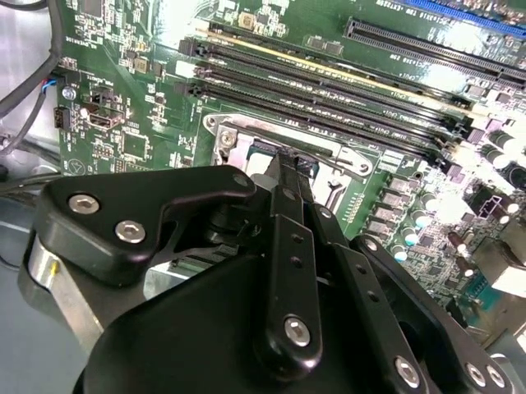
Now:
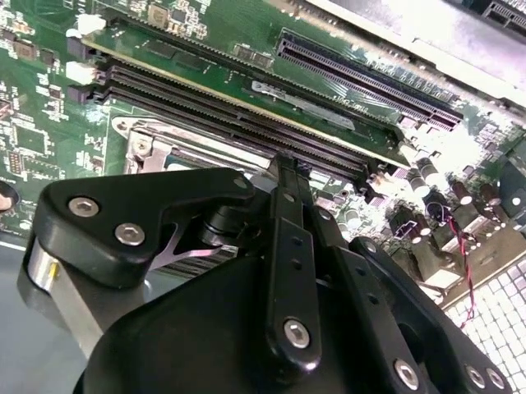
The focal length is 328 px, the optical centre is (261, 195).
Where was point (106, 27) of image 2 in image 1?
[209, 28]
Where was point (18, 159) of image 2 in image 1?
[122, 165]
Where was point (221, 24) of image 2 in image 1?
[297, 21]
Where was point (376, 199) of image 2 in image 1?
[453, 167]
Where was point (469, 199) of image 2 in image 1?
out of view
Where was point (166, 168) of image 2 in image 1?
[248, 158]
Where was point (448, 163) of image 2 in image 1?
[525, 132]
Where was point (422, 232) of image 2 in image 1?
[510, 209]
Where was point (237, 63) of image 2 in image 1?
[310, 54]
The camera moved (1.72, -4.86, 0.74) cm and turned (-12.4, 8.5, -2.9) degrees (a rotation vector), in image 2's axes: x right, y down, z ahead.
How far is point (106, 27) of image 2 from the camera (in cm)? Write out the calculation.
In image 1: (209, 28)
Lens distortion: small
Corrected for the turn = (209, 28) rotated by (12.4, -8.5, 2.9) degrees = (157, -88)
Disparity in y = -88 − 27 = -115 px
Pixels from centre = -88 − 195 = -283 px
Depth = (focal length × move down − pixels from centre × move ahead) ÷ disparity = (328 × (-4.86) − (-283) × 0.74) ÷ (-115) = (-1594.08 − (-209.42)) ÷ (-115) = -1384.66 ÷ (-115) = 12.0 cm
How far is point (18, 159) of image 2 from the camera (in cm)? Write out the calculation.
In image 1: (122, 165)
Lens distortion: small
Corrected for the turn = (122, 165) rotated by (12.4, -8.5, 2.9) degrees = (55, 76)
Disparity in y = 76 − 159 = -83 px
Pixels from centre = 76 − 195 = -119 px
Depth = (focal length × move down − pixels from centre × move ahead) ÷ disparity = (328 × (-4.86) − (-119) × 0.74) ÷ (-83) = (-1594.08 − (-88.06)) ÷ (-83) = -1506.02 ÷ (-83) = 18.1 cm
